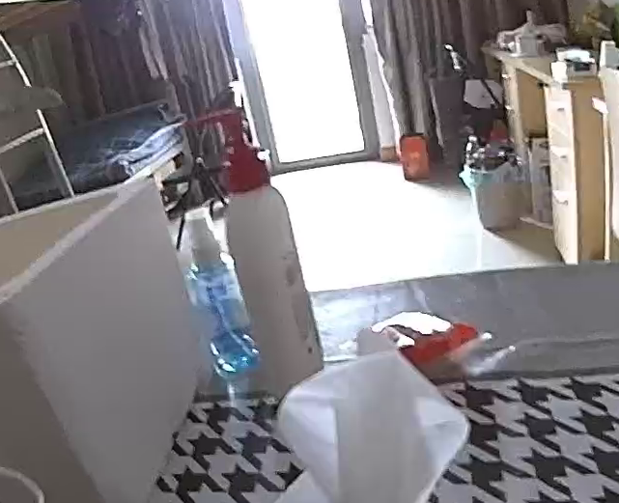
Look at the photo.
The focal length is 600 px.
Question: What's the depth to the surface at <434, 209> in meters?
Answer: 2.896 meters.

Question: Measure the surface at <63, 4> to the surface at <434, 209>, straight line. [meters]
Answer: 2.179 meters.

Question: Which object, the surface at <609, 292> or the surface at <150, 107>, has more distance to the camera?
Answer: The surface at <150, 107>.

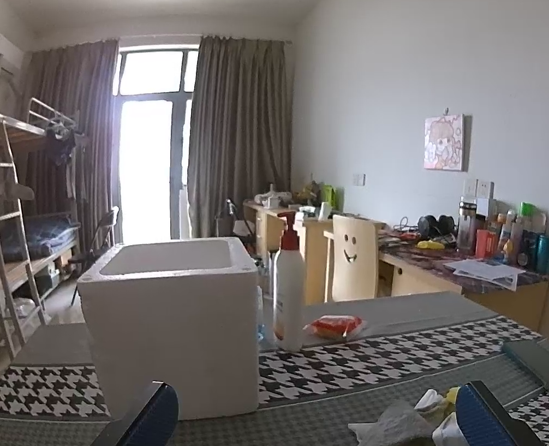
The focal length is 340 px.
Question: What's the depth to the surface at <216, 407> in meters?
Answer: 0.304 meters.

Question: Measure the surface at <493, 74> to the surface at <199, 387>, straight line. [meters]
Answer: 1.670 meters.

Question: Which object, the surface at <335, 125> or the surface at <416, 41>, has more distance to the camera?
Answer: The surface at <335, 125>.

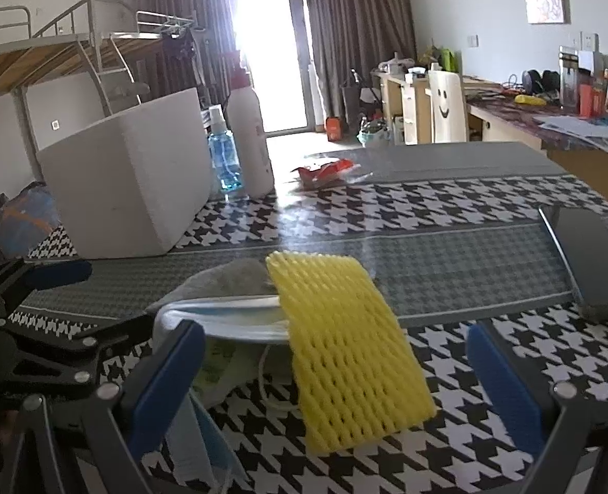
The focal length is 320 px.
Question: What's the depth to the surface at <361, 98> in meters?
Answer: 2.906 meters.

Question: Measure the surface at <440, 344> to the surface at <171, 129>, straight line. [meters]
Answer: 0.346 meters.

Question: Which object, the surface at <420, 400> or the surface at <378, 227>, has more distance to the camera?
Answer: The surface at <378, 227>.

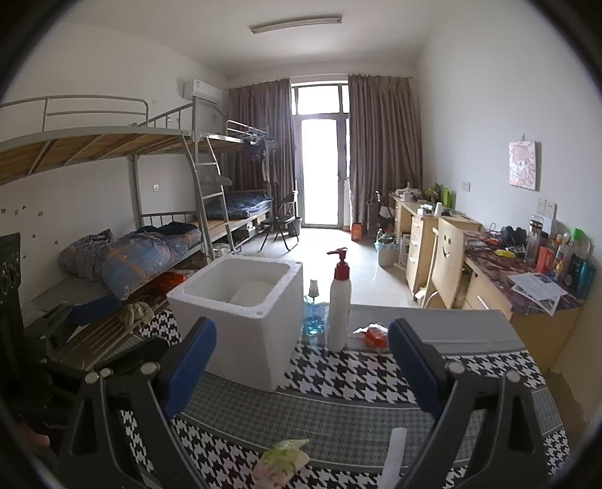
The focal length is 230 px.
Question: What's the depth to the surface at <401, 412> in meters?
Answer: 0.267 meters.

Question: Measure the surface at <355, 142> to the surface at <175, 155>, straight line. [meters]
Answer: 2.706 meters.

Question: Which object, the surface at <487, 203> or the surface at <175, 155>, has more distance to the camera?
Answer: The surface at <175, 155>.

